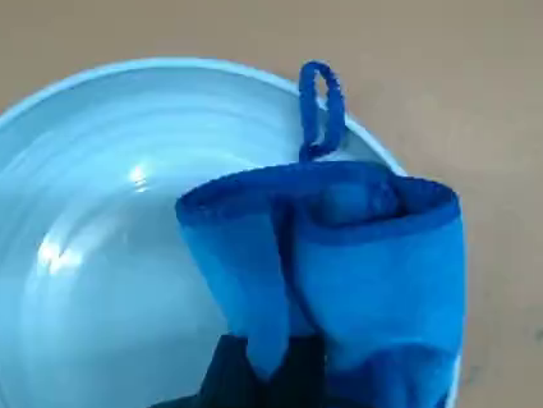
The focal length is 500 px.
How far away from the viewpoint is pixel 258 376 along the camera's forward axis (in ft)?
0.400

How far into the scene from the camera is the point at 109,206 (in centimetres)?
19.5

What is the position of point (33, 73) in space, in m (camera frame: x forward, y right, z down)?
(0.204, -0.095, -0.052)

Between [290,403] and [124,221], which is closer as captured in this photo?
[290,403]

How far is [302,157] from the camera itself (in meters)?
0.184

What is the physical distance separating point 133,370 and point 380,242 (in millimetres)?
120

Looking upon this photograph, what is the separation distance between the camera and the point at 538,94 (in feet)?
0.626

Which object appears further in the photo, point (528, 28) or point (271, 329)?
point (528, 28)

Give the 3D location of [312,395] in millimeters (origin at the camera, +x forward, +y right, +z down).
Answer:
(110, 9, 43)

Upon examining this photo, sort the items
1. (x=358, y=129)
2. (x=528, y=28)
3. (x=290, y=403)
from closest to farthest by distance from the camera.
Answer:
(x=290, y=403) → (x=358, y=129) → (x=528, y=28)

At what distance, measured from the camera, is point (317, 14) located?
196 millimetres

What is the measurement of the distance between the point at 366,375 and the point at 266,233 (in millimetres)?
47

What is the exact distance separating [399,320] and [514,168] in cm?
9.9

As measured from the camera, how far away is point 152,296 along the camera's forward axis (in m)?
0.195

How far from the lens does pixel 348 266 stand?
13.0cm

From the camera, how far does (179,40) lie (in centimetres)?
20.0

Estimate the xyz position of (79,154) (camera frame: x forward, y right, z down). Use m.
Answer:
(0.191, -0.072, -0.019)

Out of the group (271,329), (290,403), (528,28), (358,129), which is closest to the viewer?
(290,403)

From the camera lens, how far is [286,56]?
197mm

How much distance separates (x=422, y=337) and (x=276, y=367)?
4.1cm

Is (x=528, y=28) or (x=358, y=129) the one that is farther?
(x=528, y=28)

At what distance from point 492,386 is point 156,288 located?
0.460ft
